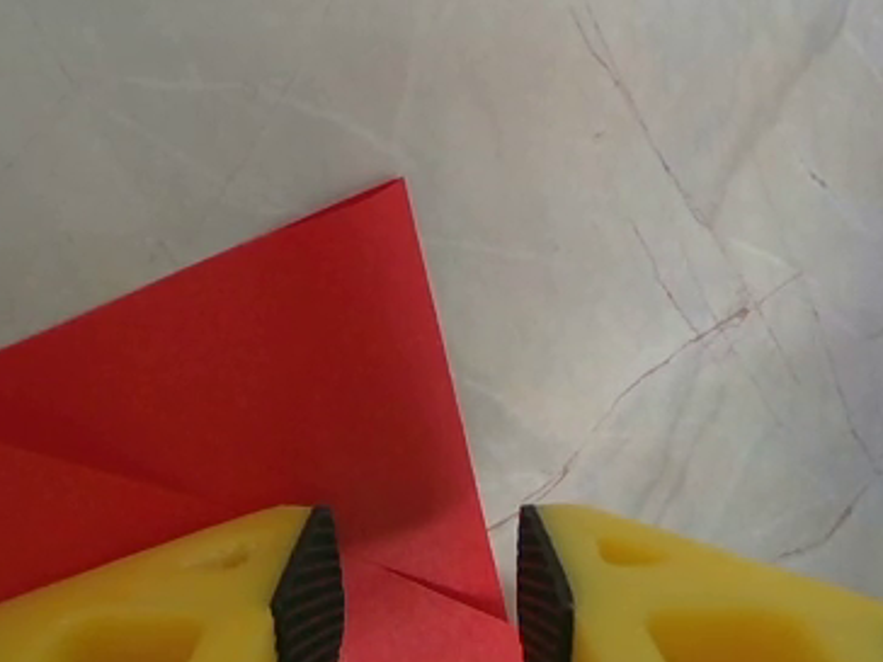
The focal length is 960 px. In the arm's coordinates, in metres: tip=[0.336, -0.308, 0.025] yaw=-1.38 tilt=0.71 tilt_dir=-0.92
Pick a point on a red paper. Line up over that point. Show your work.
Red paper: at (268, 377)
Going straight down, the gripper lands at: (385, 529)
Offset right in the image ≈ -0.013 m
Offset up in the image ≈ 0.020 m
Image right, in the arm's axes = (cos(yaw), sin(yaw)) = (cos(-1.38), sin(-1.38)) = (0.190, -0.982)
Image up, in the arm's axes = (-sin(yaw), cos(yaw)) = (0.982, 0.190)
Move = offset right · image right + offset up · image up = -0.013 · (0.190, -0.982) + 0.020 · (0.982, 0.190) = (0.017, 0.017) m
Goal = tip + move = (0.336, -0.308) + (0.017, 0.017) = (0.353, -0.291) m
Length of the move = √(0.017² + 0.017²) = 0.024 m
Lined up already (within 0.02 m)? 0.024 ≥ 0.02, so no
